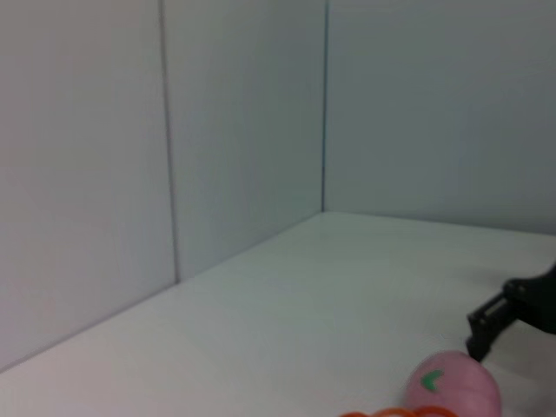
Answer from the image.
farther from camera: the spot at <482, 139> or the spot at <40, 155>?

spot at <482, 139>

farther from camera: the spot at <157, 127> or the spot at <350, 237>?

spot at <350, 237>

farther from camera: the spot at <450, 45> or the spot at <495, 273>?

spot at <450, 45>

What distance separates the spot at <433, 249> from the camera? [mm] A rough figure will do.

708

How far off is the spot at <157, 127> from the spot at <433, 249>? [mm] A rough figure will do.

393

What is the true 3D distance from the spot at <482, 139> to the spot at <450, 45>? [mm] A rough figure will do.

143

